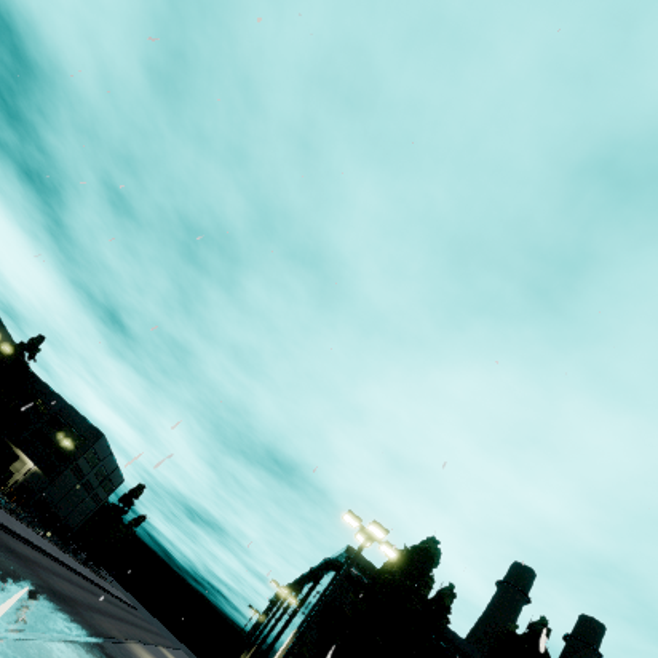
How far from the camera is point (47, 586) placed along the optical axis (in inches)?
1012

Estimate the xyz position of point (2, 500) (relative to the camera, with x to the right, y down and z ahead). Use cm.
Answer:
(-3324, 1750, 4706)

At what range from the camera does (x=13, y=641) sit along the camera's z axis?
11258 millimetres

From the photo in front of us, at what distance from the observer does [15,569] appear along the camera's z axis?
22.3 m

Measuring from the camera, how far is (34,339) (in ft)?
173

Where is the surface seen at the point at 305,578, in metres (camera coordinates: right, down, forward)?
(-2.33, 24.22, 46.64)

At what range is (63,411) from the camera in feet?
243

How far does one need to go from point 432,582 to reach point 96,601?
31663mm

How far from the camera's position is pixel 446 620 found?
2547cm

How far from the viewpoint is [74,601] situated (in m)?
29.7

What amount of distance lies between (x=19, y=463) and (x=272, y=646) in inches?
1610

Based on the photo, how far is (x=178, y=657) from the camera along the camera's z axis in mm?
62821

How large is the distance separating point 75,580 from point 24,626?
113ft

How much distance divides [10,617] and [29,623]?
63.4 inches

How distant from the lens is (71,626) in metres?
21.1

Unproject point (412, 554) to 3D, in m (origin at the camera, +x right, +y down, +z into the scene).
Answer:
(4.81, 13.39, 29.22)
